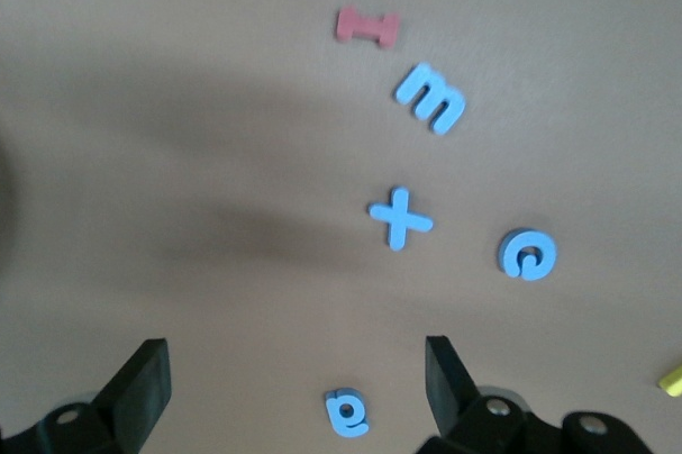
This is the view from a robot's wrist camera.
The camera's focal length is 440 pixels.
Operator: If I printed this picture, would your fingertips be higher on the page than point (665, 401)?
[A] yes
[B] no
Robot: A
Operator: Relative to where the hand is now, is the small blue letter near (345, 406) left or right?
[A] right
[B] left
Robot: A
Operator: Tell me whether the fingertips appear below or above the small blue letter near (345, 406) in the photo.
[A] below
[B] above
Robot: B
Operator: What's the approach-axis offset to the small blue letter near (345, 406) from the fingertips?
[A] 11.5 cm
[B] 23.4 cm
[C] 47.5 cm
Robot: A
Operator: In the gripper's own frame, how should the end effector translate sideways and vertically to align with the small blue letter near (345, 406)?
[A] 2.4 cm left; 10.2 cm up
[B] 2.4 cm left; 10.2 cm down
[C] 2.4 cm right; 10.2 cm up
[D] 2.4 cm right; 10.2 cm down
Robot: D
